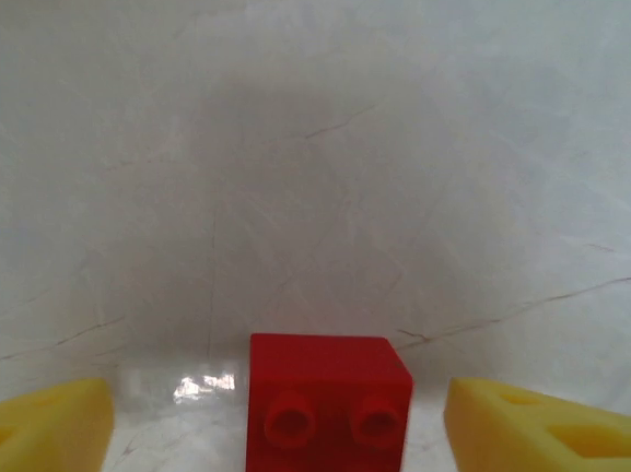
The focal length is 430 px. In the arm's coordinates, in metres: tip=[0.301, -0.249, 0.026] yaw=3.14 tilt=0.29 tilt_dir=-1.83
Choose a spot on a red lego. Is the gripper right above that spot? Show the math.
Red lego: pixel (327, 413)
Spot straight below the gripper: (278, 400)
Offset right in the picture ≈ 0.008 m
Offset up in the picture ≈ 0.004 m
Picture right, in the arm's axes = (cos(yaw), sin(yaw)) = (cos(3.14), sin(3.14)) = (-1.000, 0.002)
Picture up, in the arm's axes = (-sin(yaw), cos(yaw)) = (-0.002, -1.000)
Move = offset right · picture right + offset up · picture up = 0.008 · (-1.000, 0.002) + 0.004 · (-0.002, -1.000) = (-0.008, -0.004) m
New position = tip + move = (0.301, -0.249) + (-0.008, -0.004) = (0.293, -0.253) m
Distance to move = √((-0.008)² + (-0.004)²) = 0.009 m
Lined up (within 0.02 m)? 0.009 < 0.02, so yes
